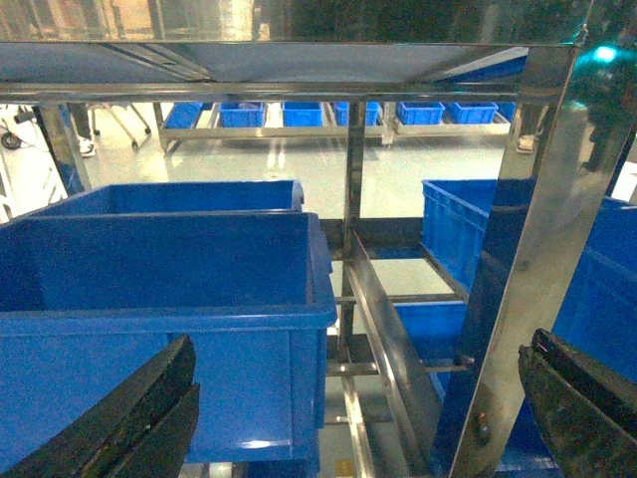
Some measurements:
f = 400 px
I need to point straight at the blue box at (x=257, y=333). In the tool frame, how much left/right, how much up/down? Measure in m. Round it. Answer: It's 0.07 m to the left and 0.16 m down in the gripper's frame.
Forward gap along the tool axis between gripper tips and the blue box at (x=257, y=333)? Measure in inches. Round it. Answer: About 7 in.
